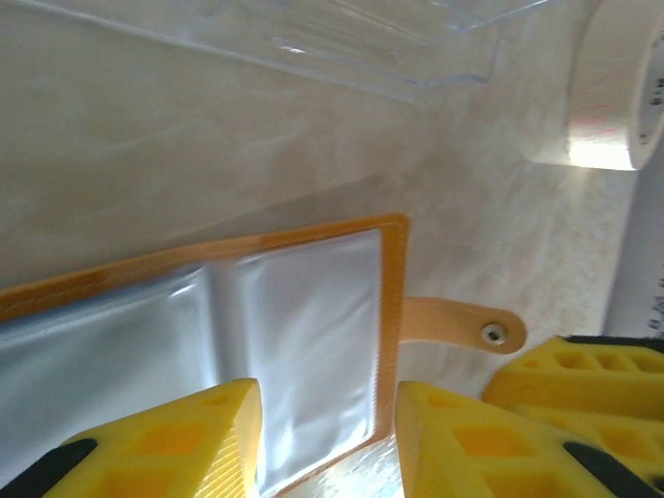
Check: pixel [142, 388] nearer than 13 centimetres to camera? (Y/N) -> Y
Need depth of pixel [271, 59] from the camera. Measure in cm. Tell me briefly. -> 11.7 centimetres.
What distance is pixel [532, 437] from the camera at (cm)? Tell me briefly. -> Around 6.5 centimetres.
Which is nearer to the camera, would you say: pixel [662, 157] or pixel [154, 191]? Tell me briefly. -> Pixel [154, 191], I think.
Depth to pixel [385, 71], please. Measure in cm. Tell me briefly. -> Estimated at 14.9 centimetres.
